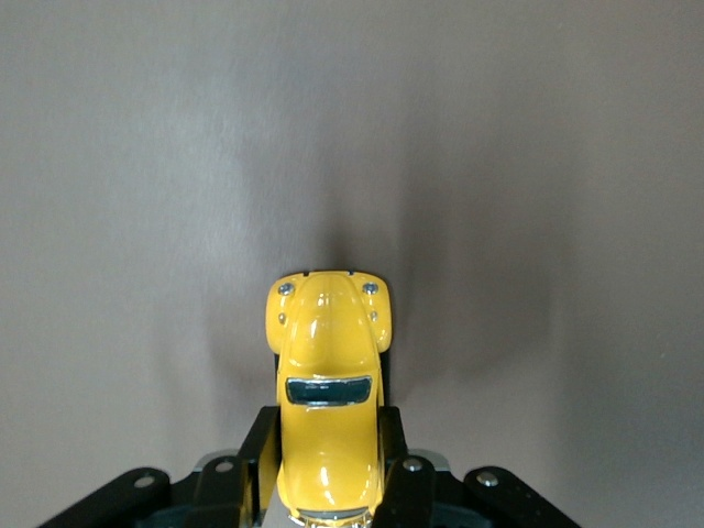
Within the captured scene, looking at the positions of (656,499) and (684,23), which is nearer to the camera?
(684,23)

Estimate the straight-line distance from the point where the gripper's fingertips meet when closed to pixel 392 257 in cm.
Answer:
7.2

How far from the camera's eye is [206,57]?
158 mm

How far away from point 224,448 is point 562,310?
15.5 cm

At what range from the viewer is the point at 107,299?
0.555 ft

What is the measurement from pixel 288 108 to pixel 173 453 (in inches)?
5.93

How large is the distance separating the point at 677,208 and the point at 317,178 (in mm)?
149

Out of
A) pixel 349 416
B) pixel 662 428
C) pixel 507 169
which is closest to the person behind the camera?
pixel 349 416

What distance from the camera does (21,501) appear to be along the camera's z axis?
0.591 ft

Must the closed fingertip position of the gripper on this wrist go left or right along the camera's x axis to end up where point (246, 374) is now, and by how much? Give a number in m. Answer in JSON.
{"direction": "left", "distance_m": 0.035}

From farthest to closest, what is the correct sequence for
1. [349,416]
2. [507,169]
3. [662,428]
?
[662,428] > [507,169] > [349,416]

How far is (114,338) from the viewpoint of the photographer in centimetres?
17.2

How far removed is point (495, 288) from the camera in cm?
17.6

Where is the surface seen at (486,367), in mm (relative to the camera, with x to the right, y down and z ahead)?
(56, 42, 181)

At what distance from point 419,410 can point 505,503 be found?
0.084 meters

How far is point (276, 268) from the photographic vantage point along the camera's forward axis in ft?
0.559

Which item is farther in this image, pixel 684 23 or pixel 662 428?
pixel 662 428

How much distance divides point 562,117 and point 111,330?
0.199 metres

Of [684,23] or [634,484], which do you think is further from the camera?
[634,484]

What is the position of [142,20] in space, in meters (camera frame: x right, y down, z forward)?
(-0.078, -0.091, 0.155)

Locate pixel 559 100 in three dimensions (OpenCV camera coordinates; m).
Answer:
(0.080, -0.066, 0.166)

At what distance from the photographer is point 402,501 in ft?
0.316

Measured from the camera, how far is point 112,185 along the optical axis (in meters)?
0.163

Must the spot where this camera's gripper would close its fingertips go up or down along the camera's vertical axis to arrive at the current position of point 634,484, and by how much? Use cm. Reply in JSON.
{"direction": "down", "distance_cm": 3.7}

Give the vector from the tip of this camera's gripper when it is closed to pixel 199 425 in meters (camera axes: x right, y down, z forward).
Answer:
(-0.055, 0.004, 0.015)

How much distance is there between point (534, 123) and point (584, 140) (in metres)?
0.022

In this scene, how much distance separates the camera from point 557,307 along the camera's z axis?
179mm
